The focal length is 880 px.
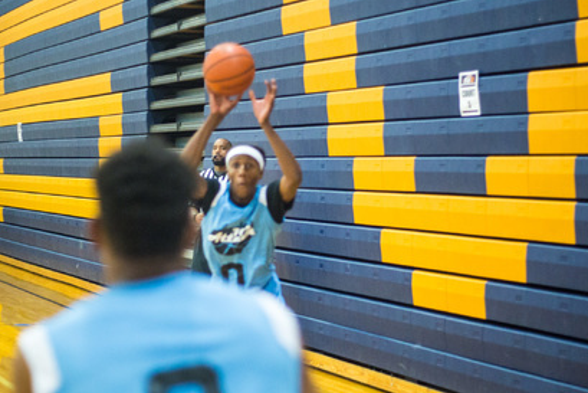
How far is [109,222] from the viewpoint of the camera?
1273mm

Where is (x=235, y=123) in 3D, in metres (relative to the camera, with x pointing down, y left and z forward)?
(-0.62, 0.50, 7.42)

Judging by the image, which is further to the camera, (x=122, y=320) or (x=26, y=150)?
(x=26, y=150)

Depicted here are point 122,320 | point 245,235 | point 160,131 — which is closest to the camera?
point 122,320

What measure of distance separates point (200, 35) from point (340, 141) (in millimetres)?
3218

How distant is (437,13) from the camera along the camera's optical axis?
5409 millimetres

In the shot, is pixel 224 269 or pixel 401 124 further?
pixel 401 124

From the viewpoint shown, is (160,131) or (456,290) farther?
(160,131)

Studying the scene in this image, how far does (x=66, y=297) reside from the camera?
32.7 feet

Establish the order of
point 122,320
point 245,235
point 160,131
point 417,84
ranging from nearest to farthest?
1. point 122,320
2. point 245,235
3. point 417,84
4. point 160,131

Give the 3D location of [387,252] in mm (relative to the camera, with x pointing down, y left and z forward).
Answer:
(373, -621, 5829)

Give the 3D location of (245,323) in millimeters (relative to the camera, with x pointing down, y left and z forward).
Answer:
(177, 68, 1223)

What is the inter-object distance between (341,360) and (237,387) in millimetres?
5193

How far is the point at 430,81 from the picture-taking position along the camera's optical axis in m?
5.50

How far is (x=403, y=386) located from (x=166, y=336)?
473 centimetres

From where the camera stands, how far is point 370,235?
5977mm

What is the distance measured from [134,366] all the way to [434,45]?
15.0ft

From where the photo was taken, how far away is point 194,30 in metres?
8.56

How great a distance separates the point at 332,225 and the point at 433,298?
45.2 inches

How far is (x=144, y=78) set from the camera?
30.2ft

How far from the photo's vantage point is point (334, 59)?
6292 millimetres

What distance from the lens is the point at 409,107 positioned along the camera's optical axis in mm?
5647

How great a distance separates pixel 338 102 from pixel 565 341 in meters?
2.43
